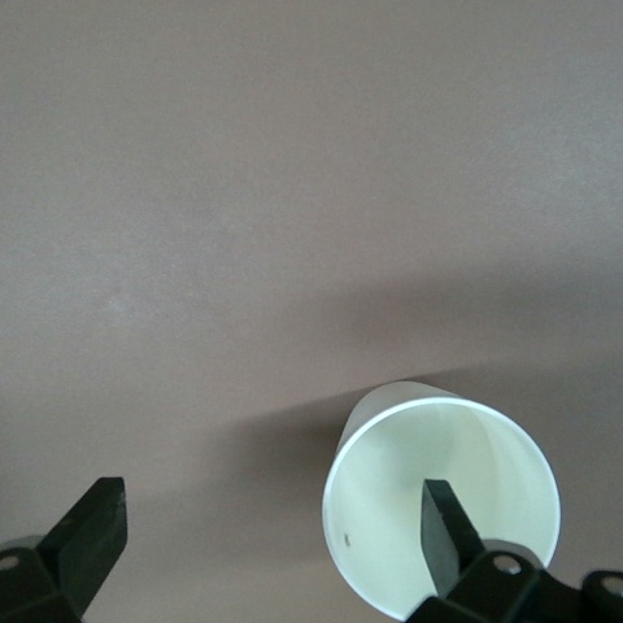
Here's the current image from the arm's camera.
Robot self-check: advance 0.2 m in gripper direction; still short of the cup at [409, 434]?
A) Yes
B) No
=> B
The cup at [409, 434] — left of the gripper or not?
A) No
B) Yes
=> A
